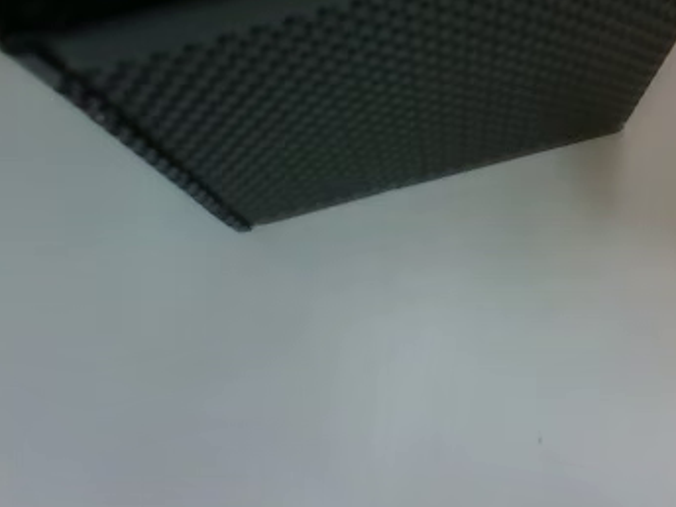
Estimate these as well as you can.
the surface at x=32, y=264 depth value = 0.216 meters
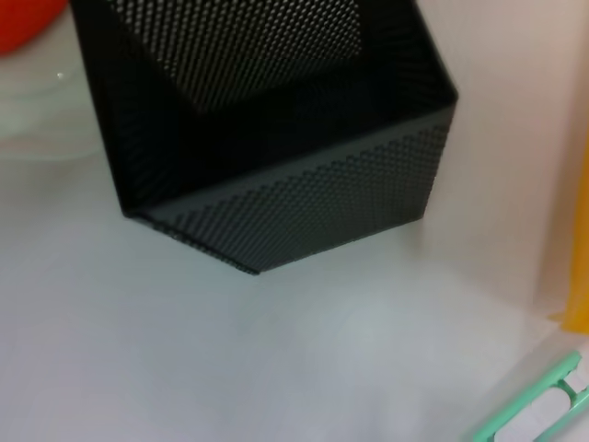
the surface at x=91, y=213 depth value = 0.239 meters
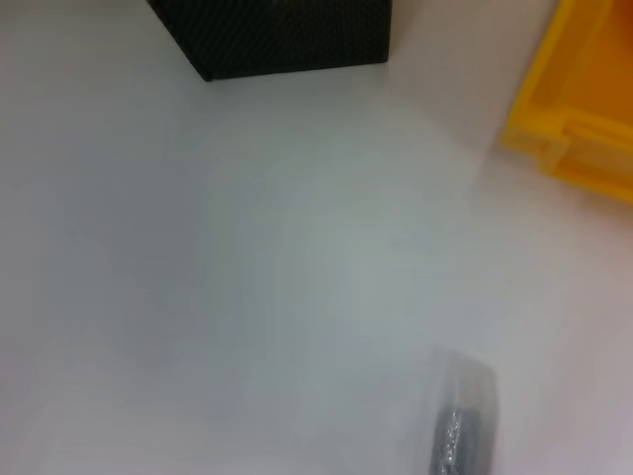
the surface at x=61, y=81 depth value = 0.239 meters
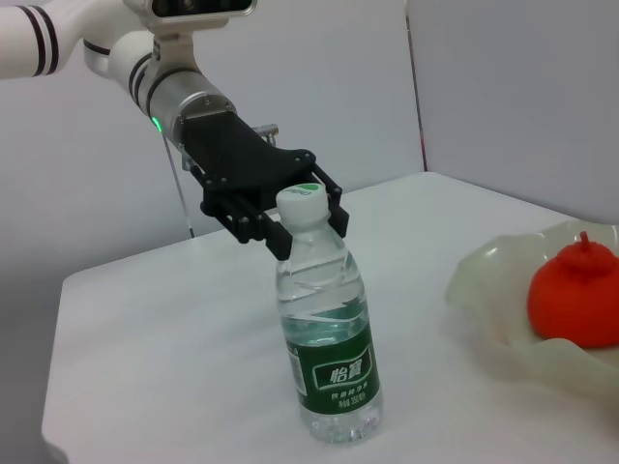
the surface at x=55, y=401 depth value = 0.543 meters
